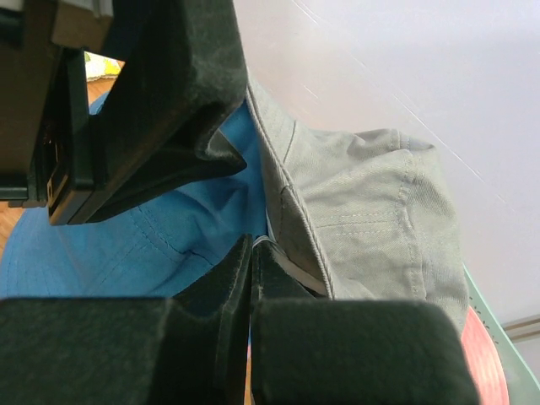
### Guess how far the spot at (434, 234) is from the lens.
184 mm.

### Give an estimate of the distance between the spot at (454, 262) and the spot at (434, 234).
19 mm.

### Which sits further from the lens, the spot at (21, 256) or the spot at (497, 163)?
The spot at (497, 163).

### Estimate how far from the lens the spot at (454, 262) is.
184 mm.

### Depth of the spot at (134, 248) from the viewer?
172 mm.

